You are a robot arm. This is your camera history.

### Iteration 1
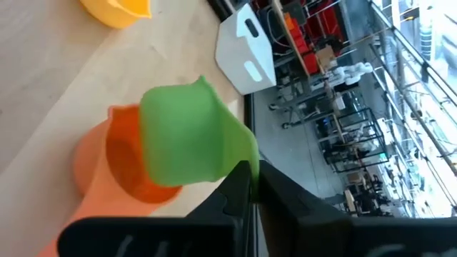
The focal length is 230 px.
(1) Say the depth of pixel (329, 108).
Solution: 12.2 ft
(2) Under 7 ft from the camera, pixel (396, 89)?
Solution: No

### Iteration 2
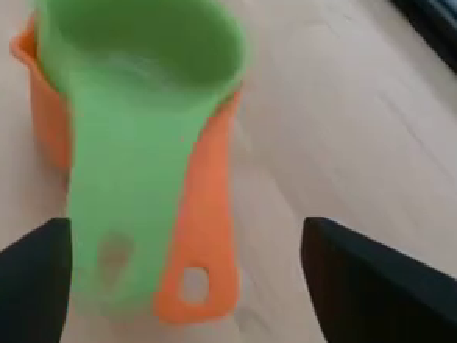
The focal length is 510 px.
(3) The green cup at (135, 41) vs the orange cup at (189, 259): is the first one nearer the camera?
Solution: No
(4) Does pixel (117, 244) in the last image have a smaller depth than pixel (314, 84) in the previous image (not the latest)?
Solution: Yes
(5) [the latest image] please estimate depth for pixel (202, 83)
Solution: 0.7 ft

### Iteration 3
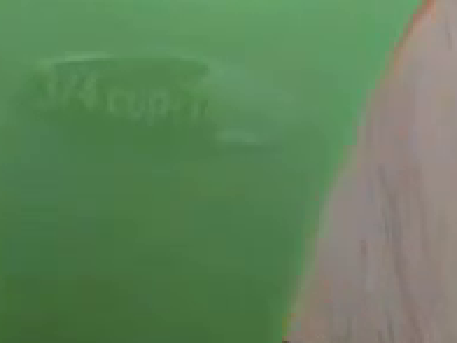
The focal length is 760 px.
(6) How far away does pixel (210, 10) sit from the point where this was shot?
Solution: 0.2 ft
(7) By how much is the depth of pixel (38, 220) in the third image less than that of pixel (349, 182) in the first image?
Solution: 15.7 ft
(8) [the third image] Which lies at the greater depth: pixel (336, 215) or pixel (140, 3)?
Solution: Pixel (336, 215)
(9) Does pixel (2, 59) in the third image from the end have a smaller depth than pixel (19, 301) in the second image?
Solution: No
